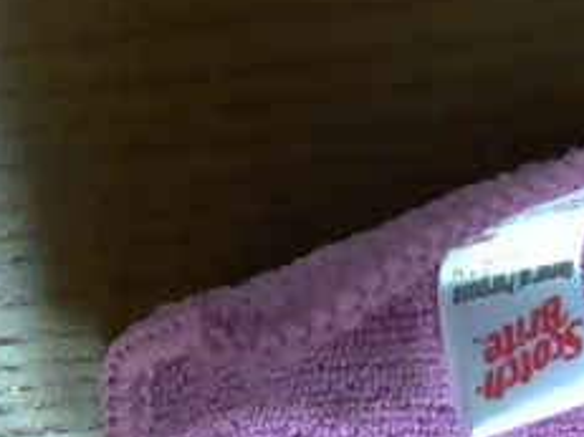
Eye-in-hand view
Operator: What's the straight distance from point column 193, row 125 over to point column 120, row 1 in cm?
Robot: 1.6
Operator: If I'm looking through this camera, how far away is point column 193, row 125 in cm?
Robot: 9.8
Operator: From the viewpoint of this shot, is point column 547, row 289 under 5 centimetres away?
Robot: no
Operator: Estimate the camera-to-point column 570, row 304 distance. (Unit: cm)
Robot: 10.1
